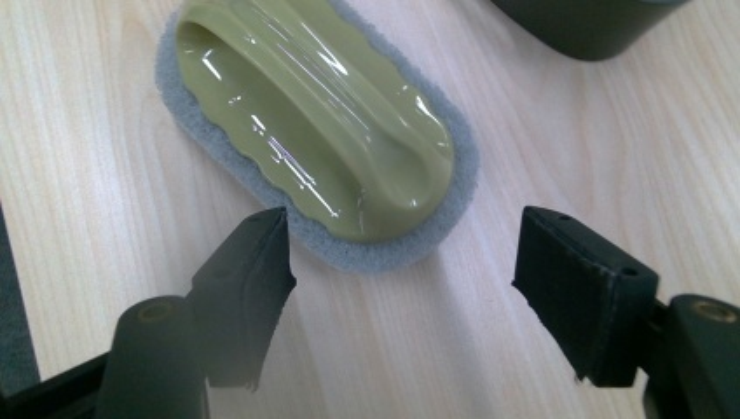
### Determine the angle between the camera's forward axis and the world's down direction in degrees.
5 degrees.

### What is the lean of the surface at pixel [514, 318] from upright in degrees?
90 degrees.

